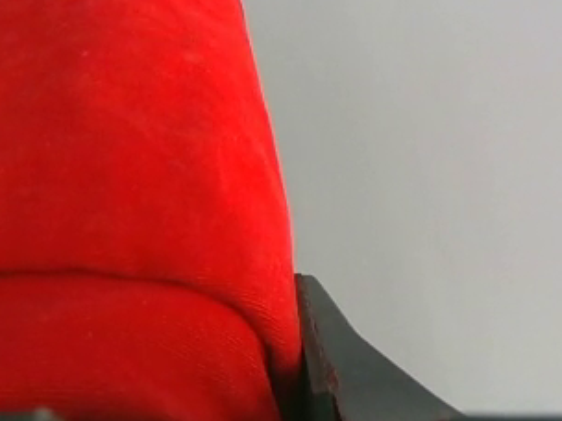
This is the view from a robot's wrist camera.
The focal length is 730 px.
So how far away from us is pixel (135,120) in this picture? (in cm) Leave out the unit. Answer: 12.1
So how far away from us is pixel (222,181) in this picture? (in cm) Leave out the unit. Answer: 11.7
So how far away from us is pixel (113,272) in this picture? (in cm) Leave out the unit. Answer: 9.8
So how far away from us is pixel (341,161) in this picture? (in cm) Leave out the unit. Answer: 54.6
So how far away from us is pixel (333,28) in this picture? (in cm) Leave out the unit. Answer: 53.4
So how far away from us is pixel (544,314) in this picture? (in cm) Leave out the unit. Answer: 46.0
